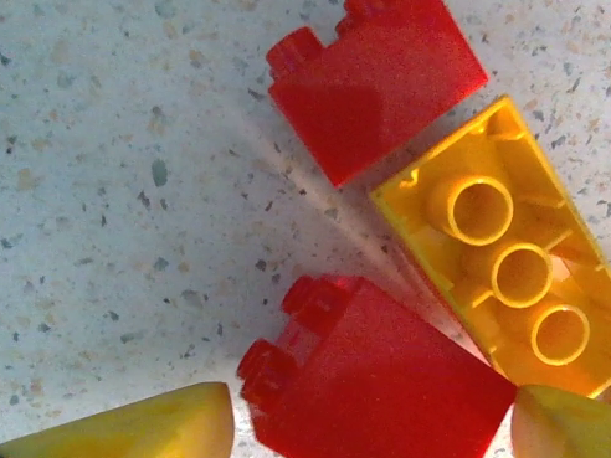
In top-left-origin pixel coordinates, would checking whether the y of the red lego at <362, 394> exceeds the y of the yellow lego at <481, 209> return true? yes
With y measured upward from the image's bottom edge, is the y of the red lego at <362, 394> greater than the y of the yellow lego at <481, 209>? no
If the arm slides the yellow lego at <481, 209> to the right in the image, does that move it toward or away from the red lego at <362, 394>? away from
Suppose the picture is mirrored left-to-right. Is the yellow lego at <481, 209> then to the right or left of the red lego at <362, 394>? left
